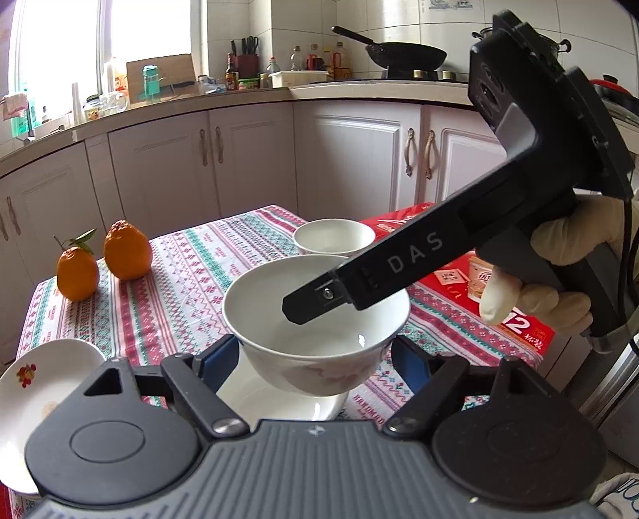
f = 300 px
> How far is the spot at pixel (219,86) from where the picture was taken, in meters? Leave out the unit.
1.251
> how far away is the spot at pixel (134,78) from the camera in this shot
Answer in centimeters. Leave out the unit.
98.2
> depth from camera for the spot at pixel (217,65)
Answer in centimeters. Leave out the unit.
125.5
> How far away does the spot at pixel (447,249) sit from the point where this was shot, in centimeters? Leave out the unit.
9.2
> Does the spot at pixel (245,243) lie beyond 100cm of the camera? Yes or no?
no
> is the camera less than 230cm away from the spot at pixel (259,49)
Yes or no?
yes
